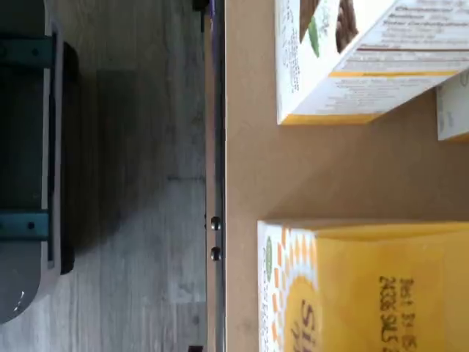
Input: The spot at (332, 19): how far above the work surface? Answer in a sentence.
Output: Relative to the work surface, the height of the spot at (332, 19) is 0.110 m.
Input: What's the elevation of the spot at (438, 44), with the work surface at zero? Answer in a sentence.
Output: Relative to the work surface, the height of the spot at (438, 44) is 0.122 m.
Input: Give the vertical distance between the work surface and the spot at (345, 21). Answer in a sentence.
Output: Measured up from the work surface, the spot at (345, 21) is at 0.121 m.
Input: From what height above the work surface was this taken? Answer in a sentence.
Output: The camera is 0.245 m above the work surface.
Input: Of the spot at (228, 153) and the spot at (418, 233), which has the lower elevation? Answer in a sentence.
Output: The one that's lower is the spot at (228, 153).
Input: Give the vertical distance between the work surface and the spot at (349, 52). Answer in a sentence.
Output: Relative to the work surface, the height of the spot at (349, 52) is 0.116 m.
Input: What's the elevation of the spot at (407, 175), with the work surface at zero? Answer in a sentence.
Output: The spot at (407, 175) is 0.000 m above the work surface.
